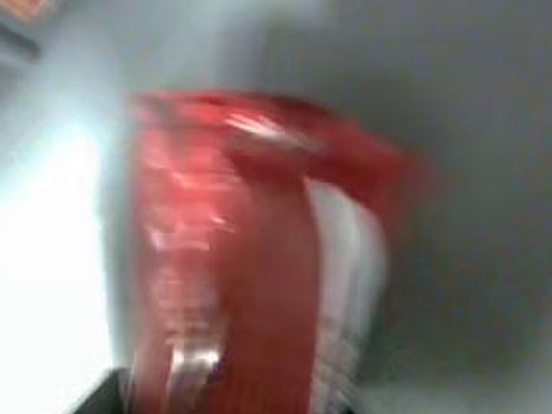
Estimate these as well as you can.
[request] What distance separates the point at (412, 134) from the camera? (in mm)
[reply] About 100 millimetres from the camera.
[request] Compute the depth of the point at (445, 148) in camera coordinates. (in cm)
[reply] Its depth is about 10 centimetres.
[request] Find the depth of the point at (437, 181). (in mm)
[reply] About 101 millimetres from the camera.
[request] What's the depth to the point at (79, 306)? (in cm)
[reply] Around 10 centimetres.
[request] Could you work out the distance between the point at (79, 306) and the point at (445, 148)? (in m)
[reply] Somewhere around 0.08 metres.
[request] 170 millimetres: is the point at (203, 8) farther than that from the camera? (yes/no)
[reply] No.
